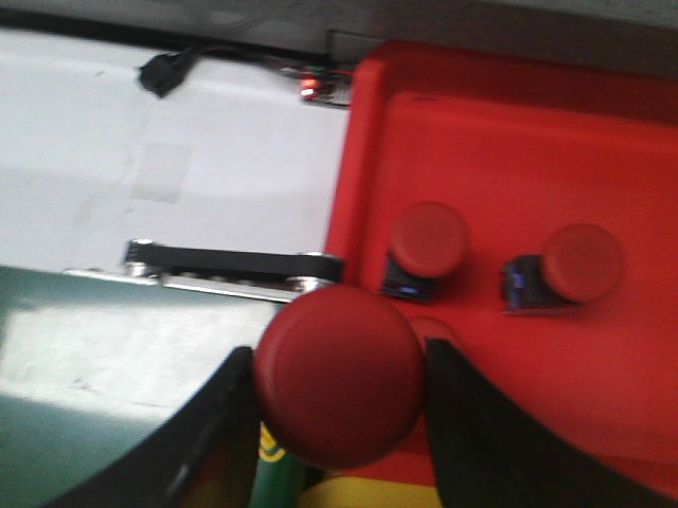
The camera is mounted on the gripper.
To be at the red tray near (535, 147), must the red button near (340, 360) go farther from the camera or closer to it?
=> farther
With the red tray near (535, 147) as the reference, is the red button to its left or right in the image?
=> left
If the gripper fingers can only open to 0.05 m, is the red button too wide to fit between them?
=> No
